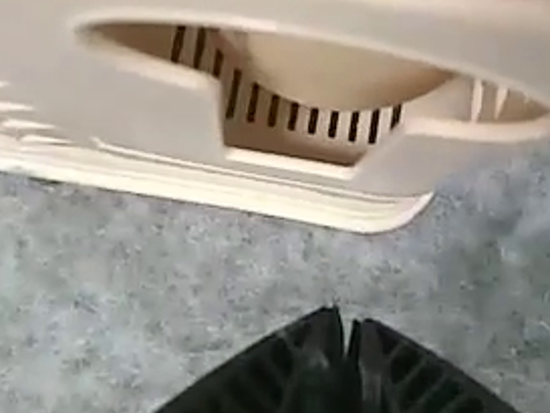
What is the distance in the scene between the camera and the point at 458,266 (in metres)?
0.21

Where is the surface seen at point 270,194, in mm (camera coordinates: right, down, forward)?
(-1, -3, 207)

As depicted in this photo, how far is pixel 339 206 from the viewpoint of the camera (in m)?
0.21

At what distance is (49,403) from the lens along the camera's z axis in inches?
7.93

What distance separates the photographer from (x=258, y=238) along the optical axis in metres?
0.21

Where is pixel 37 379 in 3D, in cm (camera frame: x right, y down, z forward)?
(-4.9, 3.6, 20.2)

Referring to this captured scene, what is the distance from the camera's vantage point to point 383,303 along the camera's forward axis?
207 millimetres

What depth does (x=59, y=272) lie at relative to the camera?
0.20 metres

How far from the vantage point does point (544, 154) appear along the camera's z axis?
213 mm

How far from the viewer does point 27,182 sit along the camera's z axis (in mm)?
207

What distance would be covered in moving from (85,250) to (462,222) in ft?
0.28

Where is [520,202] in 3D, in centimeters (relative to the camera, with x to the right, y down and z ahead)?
(5.8, -0.1, 21.1)

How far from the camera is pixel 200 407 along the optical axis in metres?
0.11
